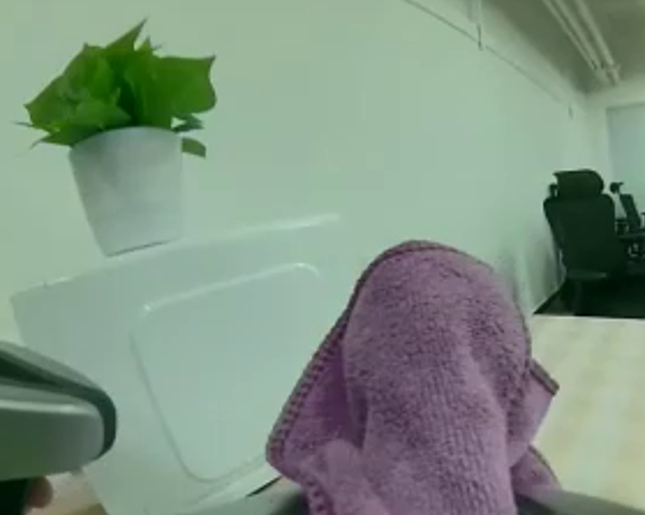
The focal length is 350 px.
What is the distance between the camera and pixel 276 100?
1.196 m

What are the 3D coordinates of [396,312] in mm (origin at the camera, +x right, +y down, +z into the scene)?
(18, 14, 87)

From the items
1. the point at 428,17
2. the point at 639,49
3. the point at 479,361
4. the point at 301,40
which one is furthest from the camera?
the point at 639,49

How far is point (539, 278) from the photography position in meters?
2.633

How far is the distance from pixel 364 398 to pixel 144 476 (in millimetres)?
280

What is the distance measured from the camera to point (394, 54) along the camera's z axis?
1.563 m

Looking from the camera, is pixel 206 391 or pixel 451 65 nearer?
pixel 206 391

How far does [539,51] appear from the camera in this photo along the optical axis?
2.865 meters

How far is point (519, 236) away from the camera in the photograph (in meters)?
2.373

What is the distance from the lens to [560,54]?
332.4 centimetres

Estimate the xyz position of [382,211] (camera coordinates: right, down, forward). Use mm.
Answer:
(251, -201, 1492)

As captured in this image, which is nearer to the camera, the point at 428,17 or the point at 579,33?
the point at 428,17

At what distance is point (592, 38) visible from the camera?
273.1 cm

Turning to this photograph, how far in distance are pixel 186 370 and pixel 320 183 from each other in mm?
1082

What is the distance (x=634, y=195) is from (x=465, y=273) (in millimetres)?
5738

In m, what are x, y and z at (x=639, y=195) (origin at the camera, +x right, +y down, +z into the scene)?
(4.375, -1.094, 3.688)

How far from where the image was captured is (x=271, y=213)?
1.175 m

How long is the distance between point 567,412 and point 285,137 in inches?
45.57

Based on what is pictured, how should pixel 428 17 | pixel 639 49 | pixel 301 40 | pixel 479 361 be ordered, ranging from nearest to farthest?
pixel 479 361, pixel 301 40, pixel 428 17, pixel 639 49

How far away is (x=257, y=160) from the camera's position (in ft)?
3.784

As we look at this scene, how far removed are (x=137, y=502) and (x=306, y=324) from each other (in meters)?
0.222

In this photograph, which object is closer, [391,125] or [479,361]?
[479,361]

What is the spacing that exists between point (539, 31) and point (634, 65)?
213.9cm
